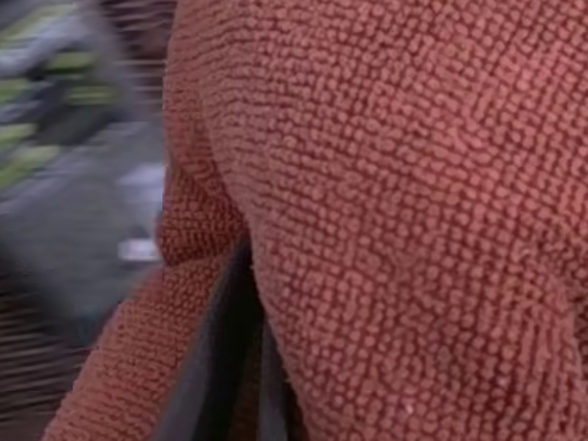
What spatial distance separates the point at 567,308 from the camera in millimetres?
73

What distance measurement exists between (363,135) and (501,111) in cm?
1.2

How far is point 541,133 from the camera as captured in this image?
0.075 meters

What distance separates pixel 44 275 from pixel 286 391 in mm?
200

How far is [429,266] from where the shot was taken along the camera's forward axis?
0.072 m

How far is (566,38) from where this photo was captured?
0.257 feet

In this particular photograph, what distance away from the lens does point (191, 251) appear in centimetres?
11.8

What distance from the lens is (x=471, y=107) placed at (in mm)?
76

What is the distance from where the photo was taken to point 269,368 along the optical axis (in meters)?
0.086

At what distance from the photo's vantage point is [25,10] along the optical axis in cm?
24.7

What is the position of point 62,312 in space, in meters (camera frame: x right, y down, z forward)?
(-0.069, 0.028, 0.276)

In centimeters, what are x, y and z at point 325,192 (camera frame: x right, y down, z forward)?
(0.3, -0.2, 7.8)

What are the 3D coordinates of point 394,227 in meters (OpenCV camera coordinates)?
(0.008, 0.001, 0.074)

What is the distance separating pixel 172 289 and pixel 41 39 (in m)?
0.157

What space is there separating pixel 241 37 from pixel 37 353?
0.244 metres

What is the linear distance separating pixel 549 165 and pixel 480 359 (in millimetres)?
17

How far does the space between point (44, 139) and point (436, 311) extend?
8.07 inches

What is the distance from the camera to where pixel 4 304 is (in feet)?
1.029
